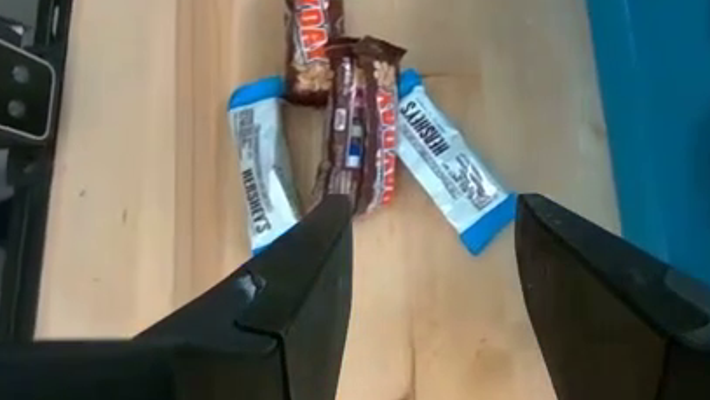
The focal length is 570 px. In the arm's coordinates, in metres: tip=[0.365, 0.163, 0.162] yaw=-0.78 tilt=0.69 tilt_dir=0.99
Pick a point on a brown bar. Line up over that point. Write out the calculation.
Brown bar: at (356, 123)
Where the gripper would land: (474, 278)
Gap right in the image ≈ -0.048 m
Gap up in the image ≈ 0.065 m
Image right, in the arm's axes = (cos(yaw), sin(yaw)) = (cos(-0.78), sin(-0.78)) = (0.711, -0.703)
Image up, in the arm's axes = (-sin(yaw), cos(yaw)) = (0.703, 0.711)
Move = gap right · image right + gap up · image up = -0.048 · (0.711, -0.703) + 0.065 · (0.703, 0.711) = (0.012, 0.080) m
Goal = tip + move = (0.365, 0.163) + (0.012, 0.080) = (0.377, 0.243) m
Length of the move = √(0.012² + 0.080²) = 0.081 m
Lined up before the move (within 0.02 m)? 0.081 ≥ 0.02, so no
